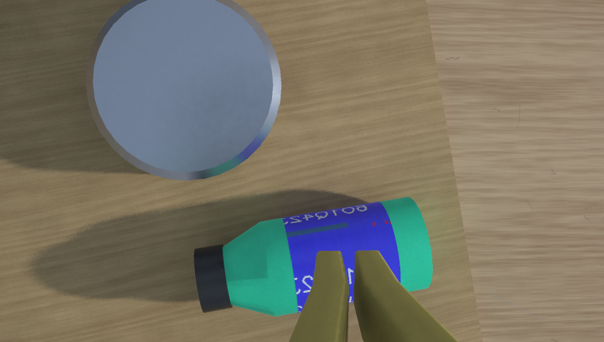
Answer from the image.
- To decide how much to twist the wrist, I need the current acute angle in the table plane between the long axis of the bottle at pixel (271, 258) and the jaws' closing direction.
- 8 degrees
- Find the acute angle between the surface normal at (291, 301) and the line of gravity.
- 33 degrees
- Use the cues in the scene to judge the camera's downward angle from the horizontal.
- 83 degrees
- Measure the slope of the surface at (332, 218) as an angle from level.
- 64 degrees
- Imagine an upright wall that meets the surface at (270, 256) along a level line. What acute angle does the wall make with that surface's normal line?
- 27 degrees
